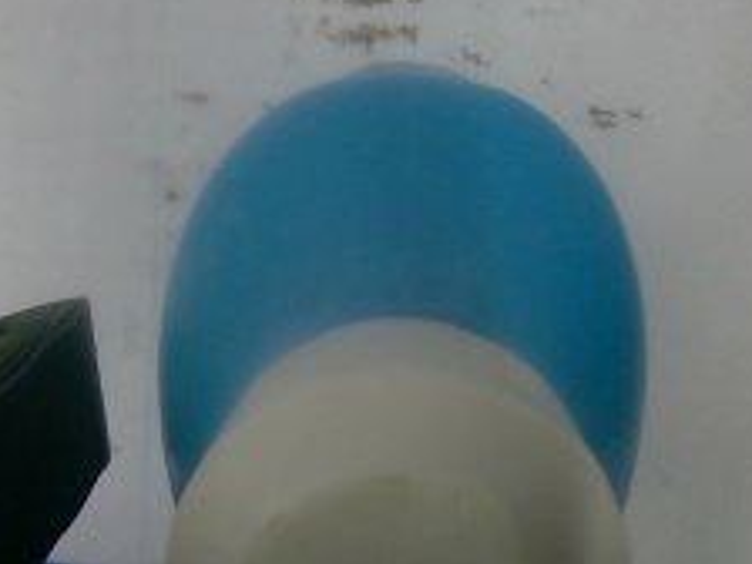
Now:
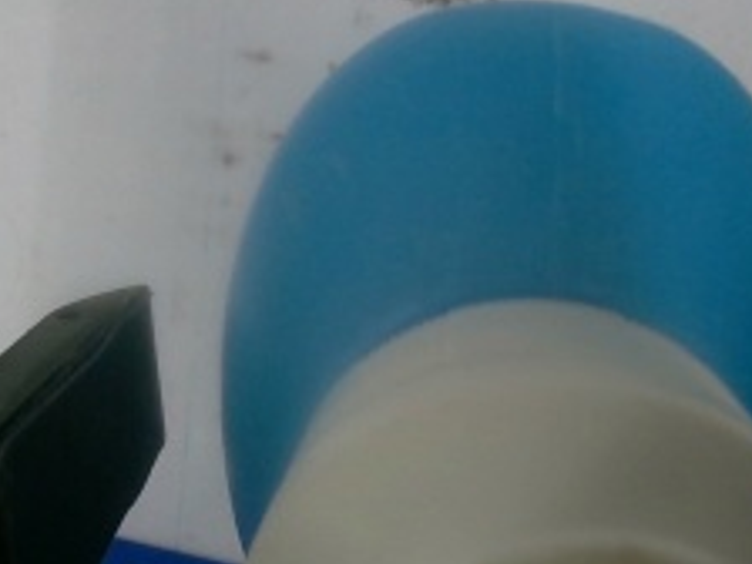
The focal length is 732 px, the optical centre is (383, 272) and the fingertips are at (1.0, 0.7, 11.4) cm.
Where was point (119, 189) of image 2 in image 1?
[65, 228]
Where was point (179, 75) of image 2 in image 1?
[119, 118]
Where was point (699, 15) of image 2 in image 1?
[600, 44]
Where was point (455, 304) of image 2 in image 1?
[337, 323]
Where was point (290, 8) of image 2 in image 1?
[223, 52]
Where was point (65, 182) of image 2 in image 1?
[12, 225]
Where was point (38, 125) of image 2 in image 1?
out of view
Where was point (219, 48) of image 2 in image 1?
[157, 91]
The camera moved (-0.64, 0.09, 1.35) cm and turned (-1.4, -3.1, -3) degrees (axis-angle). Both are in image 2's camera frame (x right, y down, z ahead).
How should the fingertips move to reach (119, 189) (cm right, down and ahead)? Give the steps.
Match in image 1: (65, 228)
Lens distortion: small
Without the rotation = (65, 228) rotated by (1.4, 3.1, 3) degrees = (114, 196)
Parallax in y = 196 - 189 = 7 px, too small to triangulate
Depth ≈ 22.9 cm
Right of the camera = (x - centre x) · depth / focal length = (119 - 383) · 22.9 / 732 = -8.3 cm
Down from the camera = (y - centre y) · depth / focal length = (189 - 272) · 22.9 / 732 = -2.6 cm
Offset = (right, down, depth) - fingertips = (-8.3, -2.6, 22.9) - (1.0, 0.7, 11.4) = (-9.3, -3.3, 11.5) cm
If I closed now, would that point be between the fingertips? no
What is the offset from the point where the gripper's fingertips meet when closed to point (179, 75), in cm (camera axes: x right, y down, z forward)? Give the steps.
Match in image 1: (119, 118)
Lens distortion: small
Without the rotation = (119, 118) rotated by (1.4, 3.1, 3) degrees = (170, 90)
Parallax in y = 90 - 75 = 15 px
Pixels from centre = 90 - 272 = -182 px
Depth = (focal length · move down - pixels from centre · move ahead) / parallax = (732 · 0.09 - (-182) · 1.35) / 15 = (65.88 - (-245.7)) / 15 = 311.58 / 15 = 20.8 cm
Right of the camera = (x - centre x) · depth / focal length = (179 - 383) · 20.8 / 732 = -5.8 cm
Down from the camera = (y - centre y) · depth / focal length = (75 - 272) · 20.8 / 732 = -5.6 cm
Offset = (right, down, depth) - fingertips = (-5.8, -5.6, 20.8) - (1.0, 0.7, 11.4) = (-6.8, -6.3, 9.4) cm
If I closed now, would that point be between the fingertips? no
